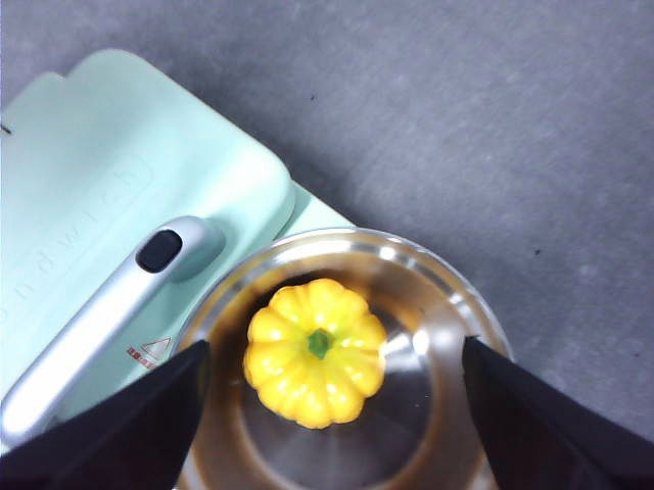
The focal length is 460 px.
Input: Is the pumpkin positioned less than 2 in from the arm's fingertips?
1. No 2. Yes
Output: 1.
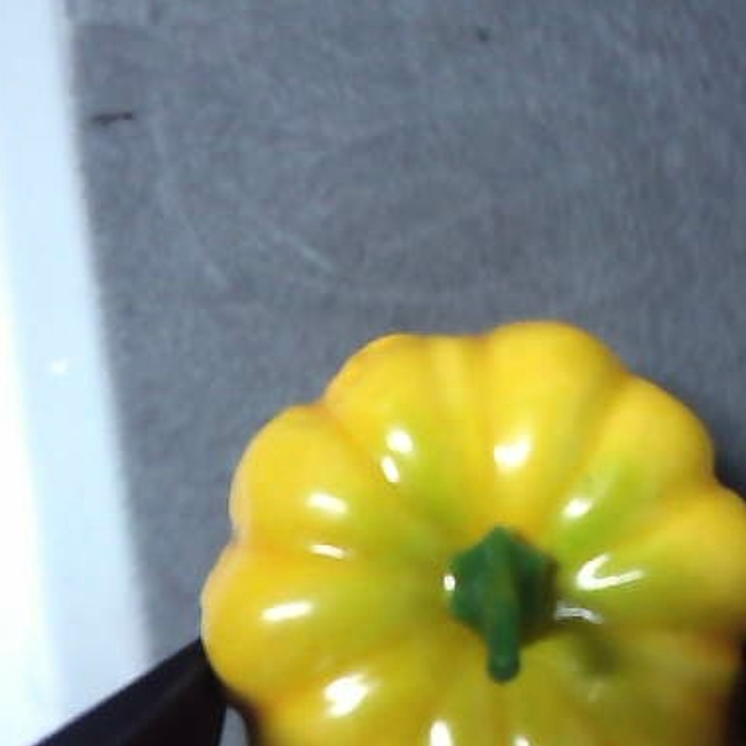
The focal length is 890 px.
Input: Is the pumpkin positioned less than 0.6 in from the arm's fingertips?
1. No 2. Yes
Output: 1.
